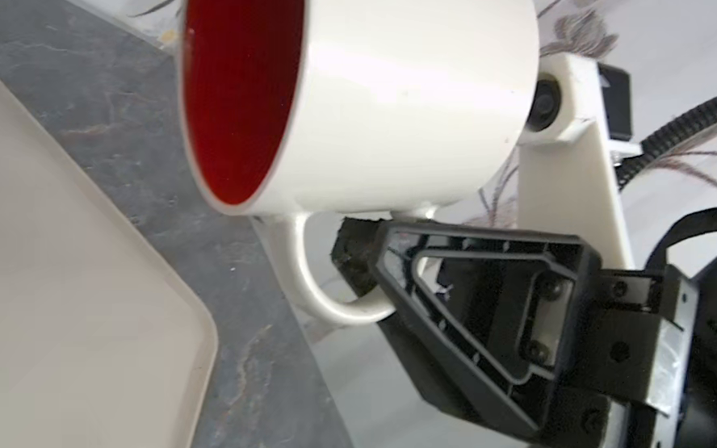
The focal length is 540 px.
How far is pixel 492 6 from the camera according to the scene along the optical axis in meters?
0.14

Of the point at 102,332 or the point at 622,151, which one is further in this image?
the point at 102,332

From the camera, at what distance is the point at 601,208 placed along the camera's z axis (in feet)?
0.68

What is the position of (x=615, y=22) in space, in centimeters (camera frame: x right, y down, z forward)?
(29.9, -22.1, 65.2)

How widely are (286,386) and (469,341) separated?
1.503 feet

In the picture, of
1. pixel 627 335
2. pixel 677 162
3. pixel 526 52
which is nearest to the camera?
pixel 526 52

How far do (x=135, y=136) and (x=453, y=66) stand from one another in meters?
0.50

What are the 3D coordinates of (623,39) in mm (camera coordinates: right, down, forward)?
(308, -202, 650)

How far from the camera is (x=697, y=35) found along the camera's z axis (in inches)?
24.67

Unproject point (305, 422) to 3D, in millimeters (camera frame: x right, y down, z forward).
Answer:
(-59, 205, 594)

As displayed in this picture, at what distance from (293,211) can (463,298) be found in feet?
0.28

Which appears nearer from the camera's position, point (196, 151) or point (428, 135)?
point (428, 135)

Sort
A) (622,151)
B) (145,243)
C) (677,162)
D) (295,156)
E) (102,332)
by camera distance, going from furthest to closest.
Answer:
(677,162) → (145,243) → (102,332) → (622,151) → (295,156)

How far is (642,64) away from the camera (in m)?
0.64

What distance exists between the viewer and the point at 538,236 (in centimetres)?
17.8

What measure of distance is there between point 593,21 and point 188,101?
2.035 ft

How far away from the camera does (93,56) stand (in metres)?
0.56

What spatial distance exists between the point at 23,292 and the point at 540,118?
0.32 m

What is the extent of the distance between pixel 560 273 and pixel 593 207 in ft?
0.14

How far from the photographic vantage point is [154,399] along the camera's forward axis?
399mm

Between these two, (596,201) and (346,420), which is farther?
(346,420)

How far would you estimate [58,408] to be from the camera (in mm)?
321

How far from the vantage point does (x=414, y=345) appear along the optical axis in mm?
183
